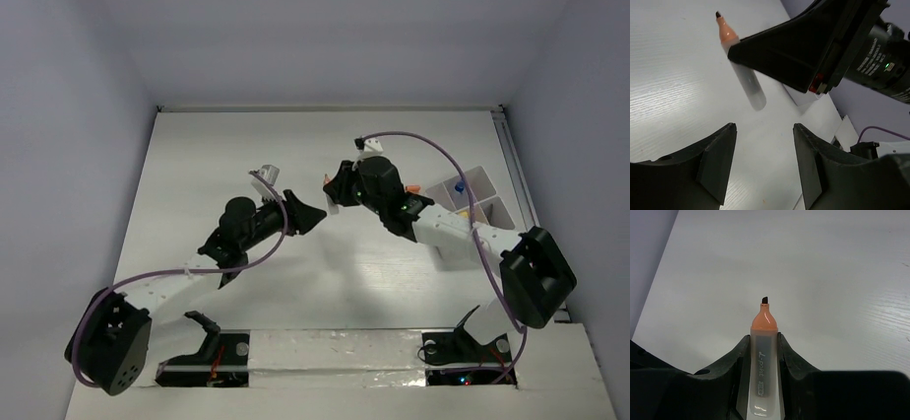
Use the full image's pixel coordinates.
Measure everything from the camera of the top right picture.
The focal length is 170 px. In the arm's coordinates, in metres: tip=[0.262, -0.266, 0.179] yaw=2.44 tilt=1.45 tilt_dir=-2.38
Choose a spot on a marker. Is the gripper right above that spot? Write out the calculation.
Marker: at (747, 85)
Spot straight below the gripper: (692, 158)
Error right in the image ~ -0.012 m, ignoring height (the point only appears right of the landing spot because of the viewpoint)
Error up in the image ~ 0.045 m
Image right, in the arm's axes = (cos(yaw), sin(yaw)) = (cos(2.44), sin(2.44)) = (-0.764, 0.645)
Image up, in the arm's axes = (-sin(yaw), cos(yaw)) = (-0.645, -0.764)
Move = error right * image right + error up * image up = -0.012 * (-0.764, 0.645) + 0.045 * (-0.645, -0.764) = (-0.020, -0.042) m
New position = tip + move = (0.262, -0.266) + (-0.020, -0.042) = (0.242, -0.308) m
Length of the move = sqrt((-0.020)**2 + (-0.042)**2) = 0.047 m
Lined up (within 0.02 m)? 0.047 >= 0.02, so no
